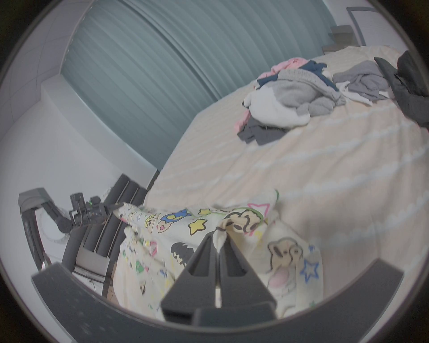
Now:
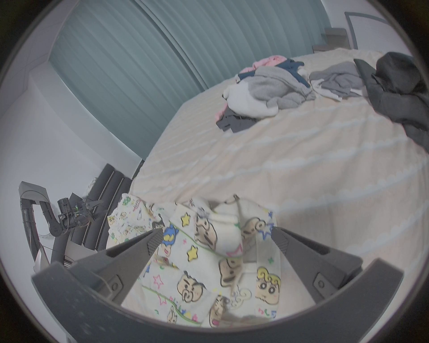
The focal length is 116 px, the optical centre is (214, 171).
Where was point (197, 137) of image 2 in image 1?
[216, 150]
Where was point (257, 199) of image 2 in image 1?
[300, 233]
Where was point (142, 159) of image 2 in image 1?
[158, 169]
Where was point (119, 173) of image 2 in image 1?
[134, 184]
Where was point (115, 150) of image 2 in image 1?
[130, 160]
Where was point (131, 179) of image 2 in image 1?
[145, 189]
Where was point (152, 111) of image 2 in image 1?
[166, 122]
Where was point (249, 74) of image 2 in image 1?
[270, 79]
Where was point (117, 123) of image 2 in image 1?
[132, 134]
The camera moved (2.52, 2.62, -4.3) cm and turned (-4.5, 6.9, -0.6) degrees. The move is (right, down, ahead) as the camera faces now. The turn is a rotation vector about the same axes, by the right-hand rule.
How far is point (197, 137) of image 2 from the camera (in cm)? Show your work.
In image 1: (216, 150)
Lens distortion: small
Without the rotation = (216, 150) rotated by (4.5, -6.9, 0.6) degrees = (202, 140)
Shift in x = 202 - 197 = 5 px, too small to triangulate
Estimated depth ~ 42.3 cm
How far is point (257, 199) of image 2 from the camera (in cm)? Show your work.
In image 1: (300, 233)
Lens distortion: too large to triangulate
Estimated depth ~ 18.1 cm
